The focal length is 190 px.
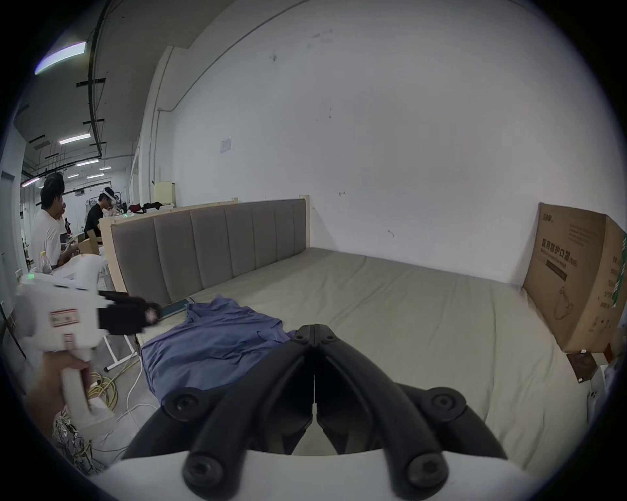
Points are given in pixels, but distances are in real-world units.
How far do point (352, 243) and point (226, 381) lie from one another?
1.039m

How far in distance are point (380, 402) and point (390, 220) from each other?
1.086 metres

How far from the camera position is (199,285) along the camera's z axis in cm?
69.2

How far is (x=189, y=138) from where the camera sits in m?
2.177

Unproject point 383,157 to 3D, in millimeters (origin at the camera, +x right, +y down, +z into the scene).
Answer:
(407, -541, 934)

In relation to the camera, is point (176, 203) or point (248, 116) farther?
point (176, 203)

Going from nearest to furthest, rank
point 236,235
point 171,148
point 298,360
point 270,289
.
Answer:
point 298,360
point 270,289
point 236,235
point 171,148

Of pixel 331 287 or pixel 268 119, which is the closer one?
pixel 331 287

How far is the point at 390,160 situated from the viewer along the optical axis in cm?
92.1

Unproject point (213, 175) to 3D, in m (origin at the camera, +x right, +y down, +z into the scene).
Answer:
(-1.209, -0.916, 1.923)

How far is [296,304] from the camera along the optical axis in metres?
0.631

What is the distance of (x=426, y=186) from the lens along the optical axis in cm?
84.9

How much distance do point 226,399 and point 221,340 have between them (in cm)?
45.9

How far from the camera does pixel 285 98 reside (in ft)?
3.764

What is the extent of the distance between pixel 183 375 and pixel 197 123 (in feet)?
10.116

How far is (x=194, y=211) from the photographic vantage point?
640 mm

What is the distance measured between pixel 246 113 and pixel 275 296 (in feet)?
5.765

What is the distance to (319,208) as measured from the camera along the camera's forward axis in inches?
49.57

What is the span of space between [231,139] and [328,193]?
1.307 m

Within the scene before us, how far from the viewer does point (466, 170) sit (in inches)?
27.39

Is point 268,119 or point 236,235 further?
point 268,119

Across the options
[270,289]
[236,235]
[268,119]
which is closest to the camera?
[270,289]

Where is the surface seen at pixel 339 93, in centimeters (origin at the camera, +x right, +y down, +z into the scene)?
(17.6, -104.2, 93.3)
